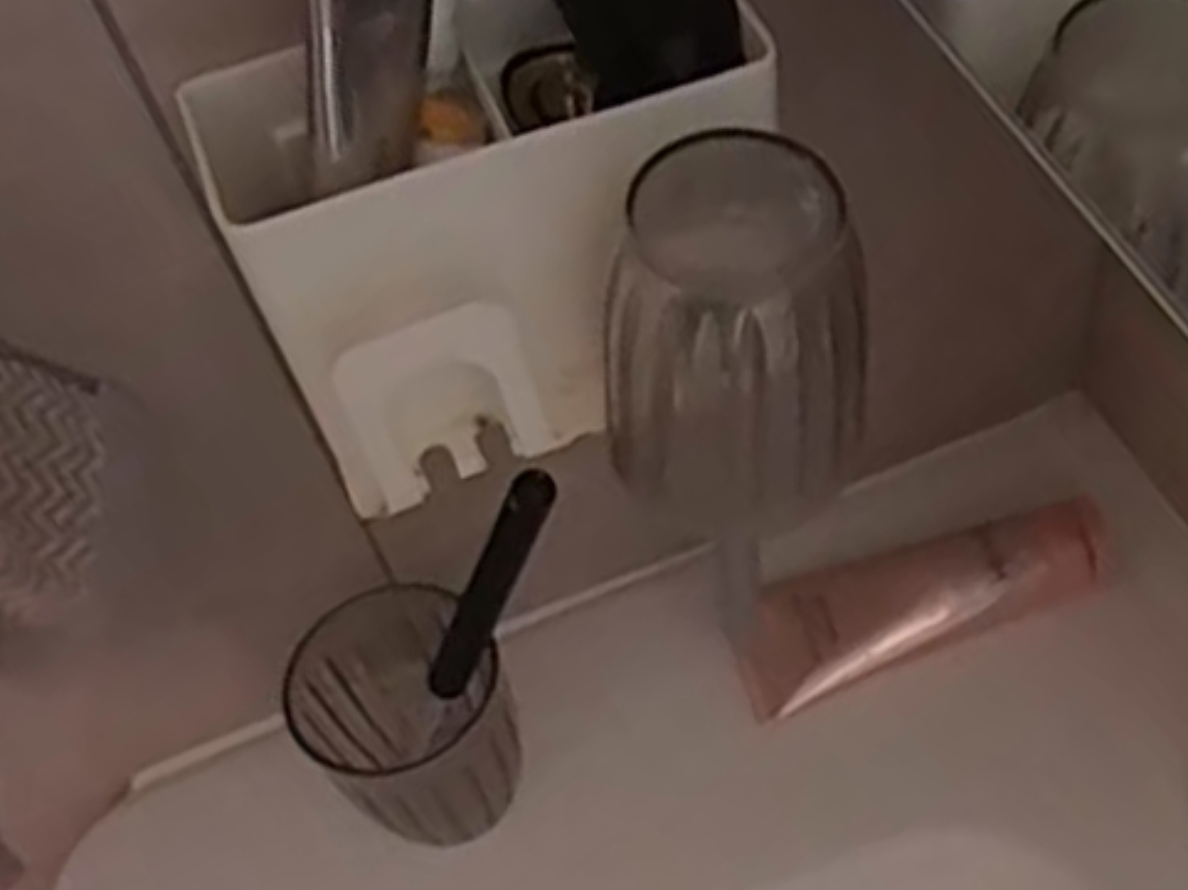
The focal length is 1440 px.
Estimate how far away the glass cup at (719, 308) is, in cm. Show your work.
Edge pixels: (734, 127), (734, 534)
True span ≈ 10.4 cm
Span in pixels = 534 − 127 = 407 px
Distance = focal length × true span ÷ span in pixels = 1440 × 10.4 ÷ 407 = 36.8 cm
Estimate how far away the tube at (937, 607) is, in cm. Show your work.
Edge pixels: (736, 666), (1099, 514)
True span ≈ 16.1 cm
Span in pixels = √((1099 − 736)² + (666 − 514)²) = 394 px
Distance = focal length × true span ÷ span in pixels = 1440 × 16.1 ÷ 394 = 58.8 cm
